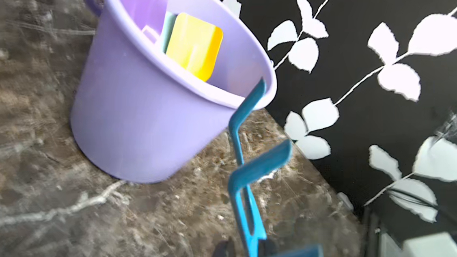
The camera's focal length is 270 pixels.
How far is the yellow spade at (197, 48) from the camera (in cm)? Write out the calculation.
Real span ≈ 6.7 cm
Opposite edges: (170, 37), (216, 56)
Apparent span = √((216 - 170)² + (56 - 37)²) = 50 px
Depth = focal length · real span / apparent span = 270 · 6.7 / 50 = 36.2 cm
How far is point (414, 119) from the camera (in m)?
0.606
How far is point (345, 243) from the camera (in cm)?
52.2
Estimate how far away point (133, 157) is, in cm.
28.6
